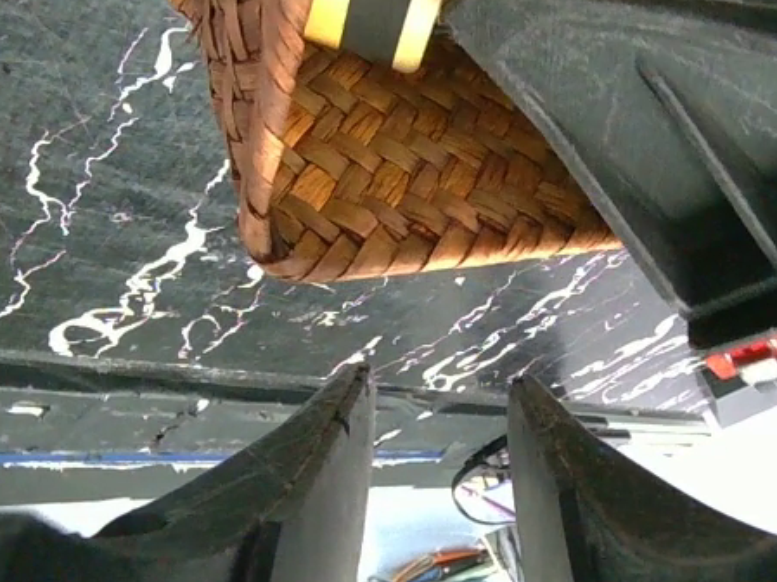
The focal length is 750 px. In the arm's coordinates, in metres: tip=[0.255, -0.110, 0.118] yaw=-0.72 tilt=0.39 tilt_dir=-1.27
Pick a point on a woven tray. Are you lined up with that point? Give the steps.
Woven tray: at (398, 177)
Where the gripper would land: (309, 34)
Error right in the image ~ 0.006 m
Error up in the image ~ 0.007 m, after correcting for the viewing angle (in raw pixels, the point is below the landing spot)
Image right, in the arm's axes = (cos(yaw), sin(yaw)) = (cos(-0.72), sin(-0.72)) = (0.752, -0.659)
Image up, in the arm's axes = (-sin(yaw), cos(yaw)) = (0.659, 0.752)
Move = error right * image right + error up * image up = 0.006 * (0.752, -0.659) + 0.007 * (0.659, 0.752) = (0.009, 0.001) m
Goal = tip + move = (0.255, -0.110) + (0.009, 0.001) = (0.264, -0.109) m
Distance to move = sqrt(0.009**2 + 0.001**2) = 0.009 m
Lined up (within 0.02 m)? 0.009 < 0.02, so yes
